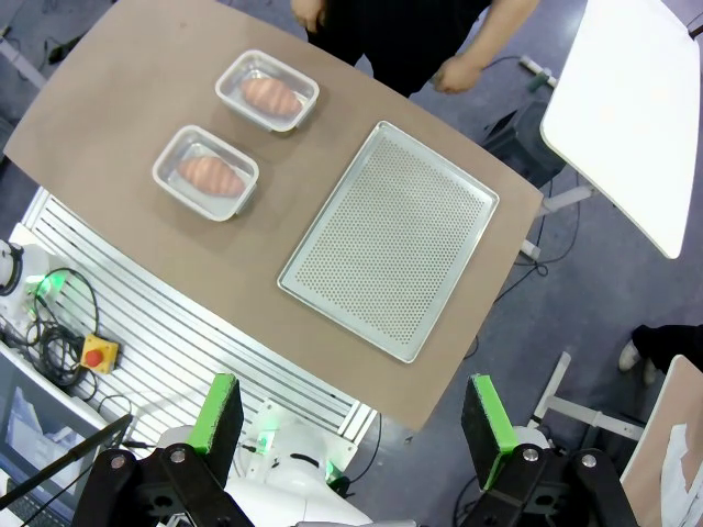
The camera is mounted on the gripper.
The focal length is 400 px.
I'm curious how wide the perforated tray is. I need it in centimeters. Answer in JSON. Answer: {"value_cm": 30.1}
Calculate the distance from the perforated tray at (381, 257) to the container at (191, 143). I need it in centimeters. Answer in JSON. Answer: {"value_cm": 44.8}
